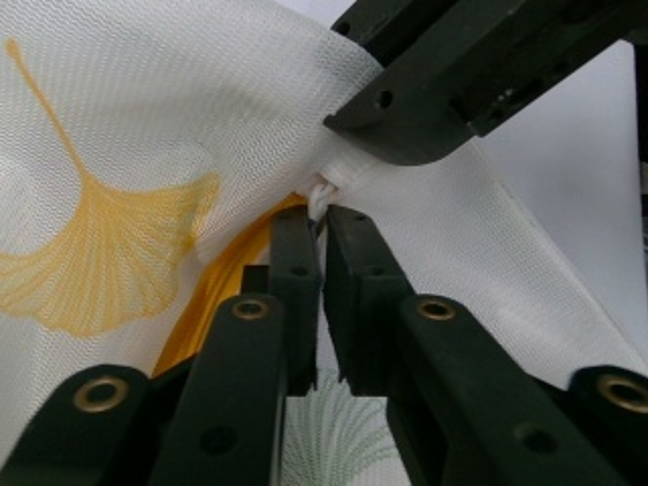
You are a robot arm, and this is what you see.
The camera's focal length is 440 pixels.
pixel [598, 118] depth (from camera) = 202 mm
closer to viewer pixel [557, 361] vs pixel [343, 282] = pixel [343, 282]
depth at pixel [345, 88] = 82 mm
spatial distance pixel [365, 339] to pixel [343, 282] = 9 mm
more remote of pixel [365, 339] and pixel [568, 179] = pixel [568, 179]
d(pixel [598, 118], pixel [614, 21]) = 156 mm
